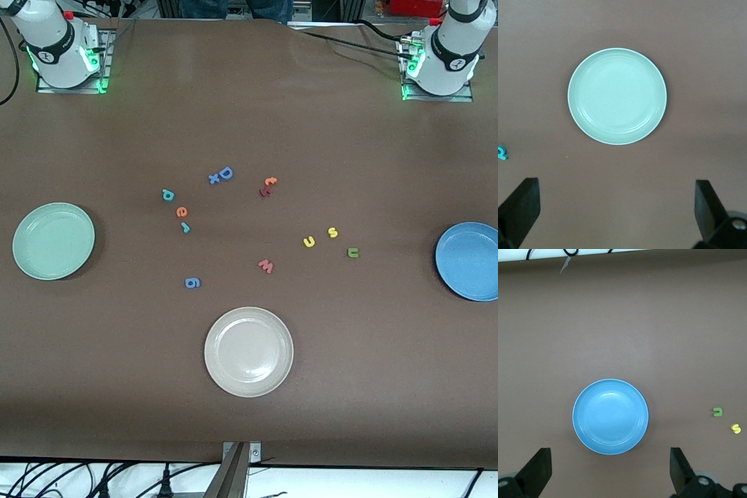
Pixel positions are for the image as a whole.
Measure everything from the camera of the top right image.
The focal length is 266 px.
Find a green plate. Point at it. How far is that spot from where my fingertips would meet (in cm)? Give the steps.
Where the fingertips would meet: pixel (619, 185), depth ~ 16.4 cm
Green plate: pixel (617, 95), depth ~ 55.1 cm
Ahead = object depth - fingertip depth = 55.1 - 16.4 = 38.7 cm
Right of the fingertips ~ -2.9 cm
Down from the fingertips ~ -4.7 cm
Straight-line distance = sqrt(ahead**2 + right**2 + down**2) = sqrt(38.7**2 + (-2.9)**2 + (-4.7)**2) = 39.1 cm
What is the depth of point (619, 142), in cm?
55.4
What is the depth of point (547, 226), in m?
0.612
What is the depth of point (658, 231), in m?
0.608
